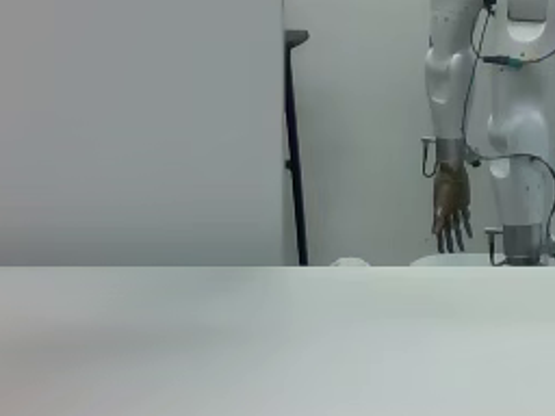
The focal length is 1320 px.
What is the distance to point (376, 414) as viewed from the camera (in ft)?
1.98

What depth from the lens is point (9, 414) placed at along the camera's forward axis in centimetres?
61.1

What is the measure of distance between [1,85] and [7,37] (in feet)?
0.10

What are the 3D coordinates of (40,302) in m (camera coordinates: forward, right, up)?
(0.761, -0.136, -0.054)

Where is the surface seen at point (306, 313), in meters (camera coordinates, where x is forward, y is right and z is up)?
(0.738, 0.016, -0.059)

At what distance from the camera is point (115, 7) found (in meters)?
0.82

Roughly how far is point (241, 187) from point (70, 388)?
24.3cm

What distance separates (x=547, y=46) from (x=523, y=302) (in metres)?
1.19

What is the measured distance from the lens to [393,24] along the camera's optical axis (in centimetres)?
263.3

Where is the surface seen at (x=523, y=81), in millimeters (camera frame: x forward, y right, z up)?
(1912, 358, 185)

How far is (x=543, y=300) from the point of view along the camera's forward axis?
2.469ft

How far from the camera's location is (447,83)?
240.1 centimetres

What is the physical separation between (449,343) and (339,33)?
2016 millimetres

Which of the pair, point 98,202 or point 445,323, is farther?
point 98,202

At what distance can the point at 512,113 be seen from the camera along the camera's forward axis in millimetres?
1918

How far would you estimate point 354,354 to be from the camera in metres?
0.68

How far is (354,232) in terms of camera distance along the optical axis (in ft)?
9.03

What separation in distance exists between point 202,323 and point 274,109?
0.560 ft

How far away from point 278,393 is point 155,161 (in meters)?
0.26
